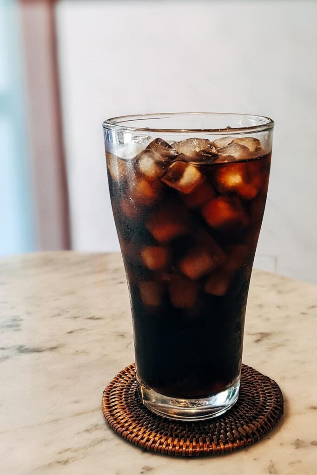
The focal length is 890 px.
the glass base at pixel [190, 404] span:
4.9 cm
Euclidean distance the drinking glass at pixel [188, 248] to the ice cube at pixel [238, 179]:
4.3 cm
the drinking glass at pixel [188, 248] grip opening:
6.9 cm
